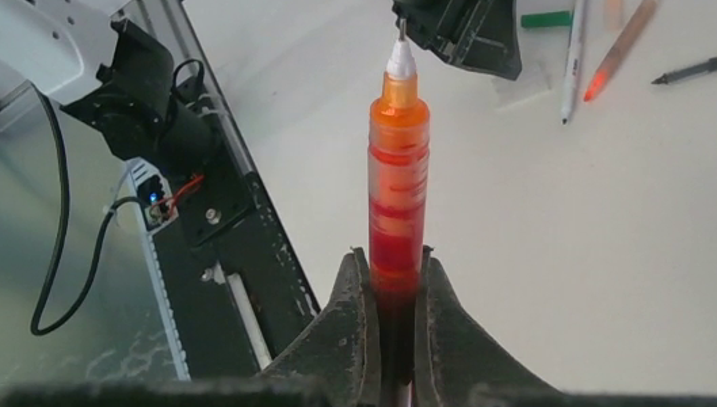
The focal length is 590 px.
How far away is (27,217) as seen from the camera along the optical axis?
0.671 meters

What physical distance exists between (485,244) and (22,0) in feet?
1.177

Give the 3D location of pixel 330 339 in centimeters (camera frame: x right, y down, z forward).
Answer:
(-0.4, 2.1, 9.1)

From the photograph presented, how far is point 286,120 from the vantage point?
1.864 feet

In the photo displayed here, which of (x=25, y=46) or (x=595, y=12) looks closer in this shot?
(x=25, y=46)

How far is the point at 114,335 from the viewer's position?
53.8cm

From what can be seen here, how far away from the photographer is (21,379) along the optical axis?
56.6 centimetres

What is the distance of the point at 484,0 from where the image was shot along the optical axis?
383 mm

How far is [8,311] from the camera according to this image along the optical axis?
2.023 feet

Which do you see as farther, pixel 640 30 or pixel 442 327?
pixel 640 30

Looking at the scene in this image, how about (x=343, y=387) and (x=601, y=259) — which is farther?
(x=601, y=259)

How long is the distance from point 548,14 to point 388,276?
43.6 cm

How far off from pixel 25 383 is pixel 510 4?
1.763ft

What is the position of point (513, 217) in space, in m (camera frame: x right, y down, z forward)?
(0.114, 0.010, 0.422)

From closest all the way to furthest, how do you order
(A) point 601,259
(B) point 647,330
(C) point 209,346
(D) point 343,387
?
(D) point 343,387, (B) point 647,330, (A) point 601,259, (C) point 209,346

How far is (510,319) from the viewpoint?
0.392 meters

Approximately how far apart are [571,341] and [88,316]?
434 millimetres

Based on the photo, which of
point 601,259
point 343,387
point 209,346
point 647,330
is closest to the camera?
point 343,387

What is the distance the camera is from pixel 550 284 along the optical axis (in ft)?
1.277

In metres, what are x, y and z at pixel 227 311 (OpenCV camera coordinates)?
(-0.107, 0.089, 0.495)

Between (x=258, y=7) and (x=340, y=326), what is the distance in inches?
24.61

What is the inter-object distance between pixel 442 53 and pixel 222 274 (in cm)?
26.5

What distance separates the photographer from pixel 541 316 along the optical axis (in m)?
0.384
